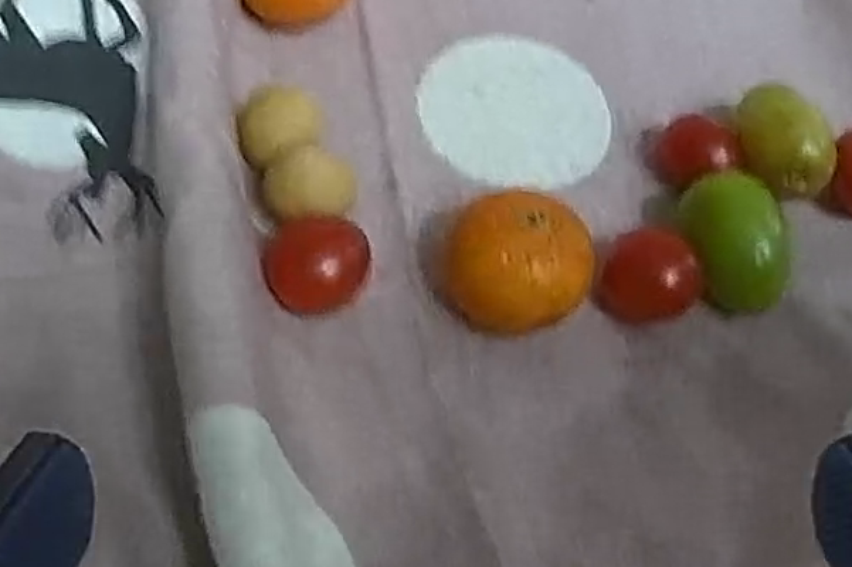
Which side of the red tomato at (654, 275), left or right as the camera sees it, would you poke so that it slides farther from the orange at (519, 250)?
Left
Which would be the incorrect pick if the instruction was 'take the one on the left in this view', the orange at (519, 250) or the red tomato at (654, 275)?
The red tomato
